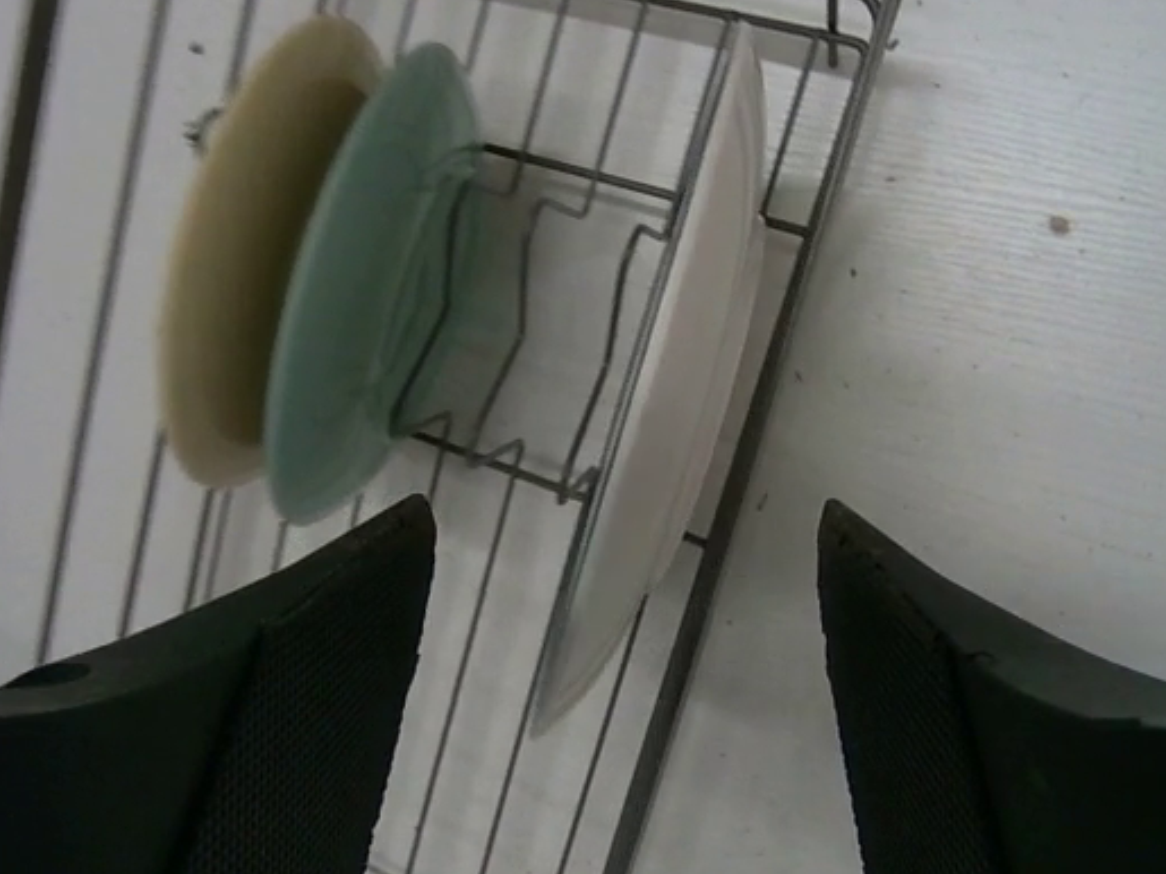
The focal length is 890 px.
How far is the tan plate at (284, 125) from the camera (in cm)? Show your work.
Actual span: about 13.2 cm
Opposite edges: (183, 466), (320, 16)
Apparent span = sqrt((320 - 183)^2 + (466 - 16)^2) = 470 px
Distance from the camera = focal length * actual span / apparent span = 890 * 13.2 / 470 = 25.0 cm
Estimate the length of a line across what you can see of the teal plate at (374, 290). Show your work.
Actual span: about 13.9 cm
Opposite edges: (300, 521), (454, 59)
Apparent span = sqrt((454 - 300)^2 + (521 - 59)^2) = 487 px
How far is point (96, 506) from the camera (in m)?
0.424
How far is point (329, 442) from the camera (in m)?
0.241
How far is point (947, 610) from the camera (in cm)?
9.7
